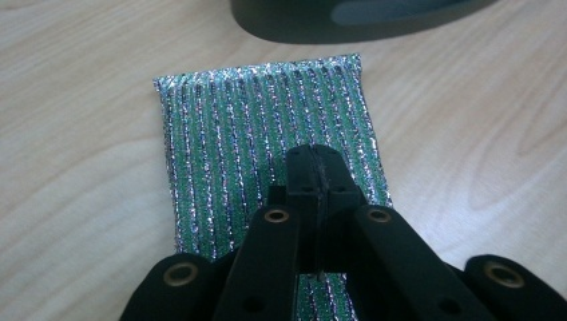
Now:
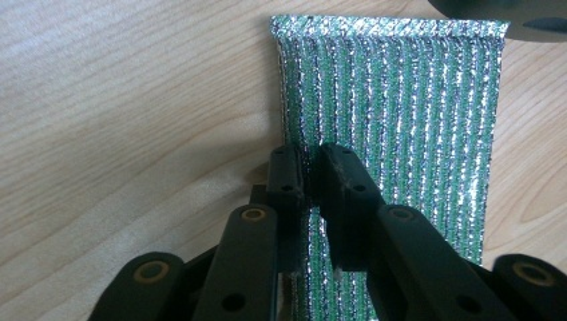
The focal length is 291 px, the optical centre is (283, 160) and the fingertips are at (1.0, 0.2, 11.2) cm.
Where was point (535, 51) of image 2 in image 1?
[389, 45]
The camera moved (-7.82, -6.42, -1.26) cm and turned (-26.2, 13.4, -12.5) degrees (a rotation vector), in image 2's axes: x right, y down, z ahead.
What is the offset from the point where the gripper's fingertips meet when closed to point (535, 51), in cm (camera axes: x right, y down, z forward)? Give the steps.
In image 1: (389, 45)
Lens distortion: small
Corrected for the turn = (389, 45) rotated by (26.2, -13.4, 12.5) degrees = (382, -109)
Shift in y = -109 − 51 = -160 px
Pixels from centre = -109 − 160 = -269 px
Depth = (focal length × move down − pixels from centre × move ahead) / shift = (291 × (-6.42) − (-269) × (-1.26)) / (-160) = (-1868.22 − 338.94) / (-160) = -2207.16 / (-160) = 13.8 cm
Right of the camera ≈ 12.1 cm
Down from the camera ≈ -5.2 cm
Offset = (right, down, depth) − fingertips = (12.1, -5.2, 13.8) − (1.0, 0.2, 11.2) = (11.1, -5.4, 2.6) cm
Between the fingers? no
